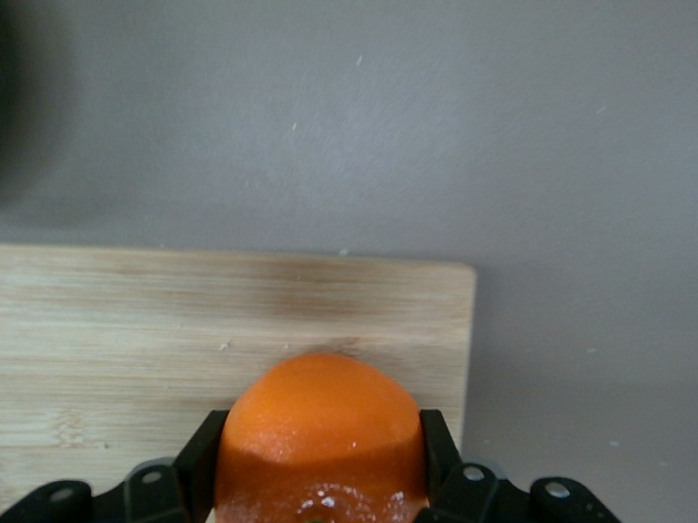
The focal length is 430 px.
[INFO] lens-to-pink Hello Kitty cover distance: pink Hello Kitty cover not found
[INFO] the orange compared to pixel (23, 50), nearer: the orange
[INFO] pixel (318, 58) distance from viewpoint: 7.6 in
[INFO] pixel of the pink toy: not found
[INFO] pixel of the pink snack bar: no pink snack bar in view
